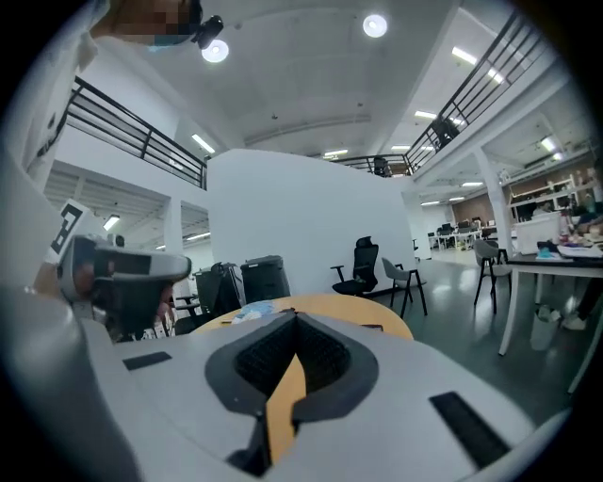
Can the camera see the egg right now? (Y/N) N
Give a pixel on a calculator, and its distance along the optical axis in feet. Not in frame
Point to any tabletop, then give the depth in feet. column 347, row 309, 2.2 ft
